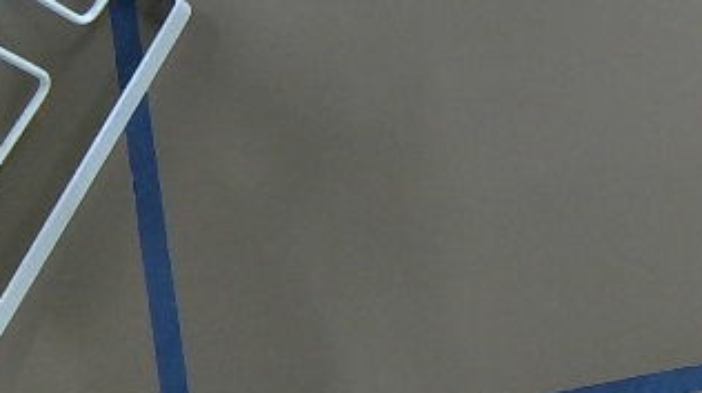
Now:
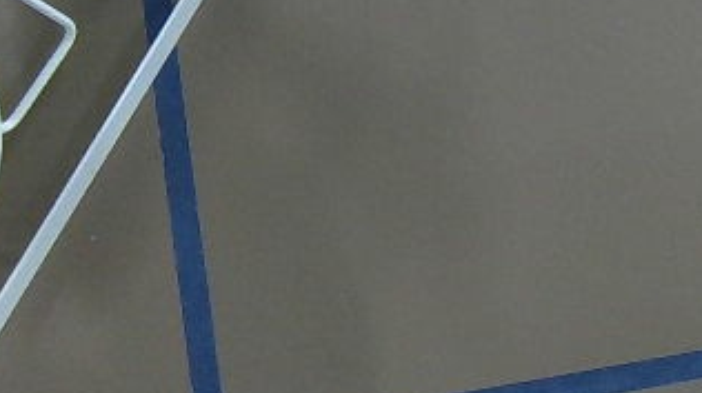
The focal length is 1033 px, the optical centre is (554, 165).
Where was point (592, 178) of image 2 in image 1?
[545, 210]
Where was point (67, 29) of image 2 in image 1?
[41, 80]
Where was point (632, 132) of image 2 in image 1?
[583, 165]
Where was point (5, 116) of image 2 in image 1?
out of view
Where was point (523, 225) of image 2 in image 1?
[479, 257]
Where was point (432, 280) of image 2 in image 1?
[393, 312]
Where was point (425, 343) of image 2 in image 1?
[387, 371]
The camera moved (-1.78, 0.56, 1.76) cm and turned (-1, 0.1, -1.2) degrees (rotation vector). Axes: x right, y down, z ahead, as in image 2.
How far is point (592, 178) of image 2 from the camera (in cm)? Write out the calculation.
Match in image 1: (545, 210)
Lens distortion: small
Without the rotation = (545, 210) rotated by (1, -0.1, 1.2) degrees = (542, 192)
Disparity in x = 542 - 592 = -50 px
Pixels from centre = 542 - 554 = -12 px
Depth = (focal length * move right - pixels from centre * move ahead) / disparity = (1033 * (-1.78) - (-12) * 1.76) / (-50) = (-1838.74 - (-21.12)) / (-50) = -1817.62 / (-50) = 36.4 cm
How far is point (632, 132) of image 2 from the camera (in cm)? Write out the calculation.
Match in image 1: (583, 165)
Lens distortion: small
Without the rotation = (583, 165) rotated by (1, -0.1, 1.2) degrees = (581, 148)
Disparity in x = 581 - 632 = -51 px
Pixels from centre = 581 - 554 = 27 px
Depth = (focal length * move right - pixels from centre * move ahead) / disparity = (1033 * (-1.78) - 27 * 1.76) / (-51) = (-1838.74 - 47.52) / (-51) = -1886.26 / (-51) = 37.0 cm
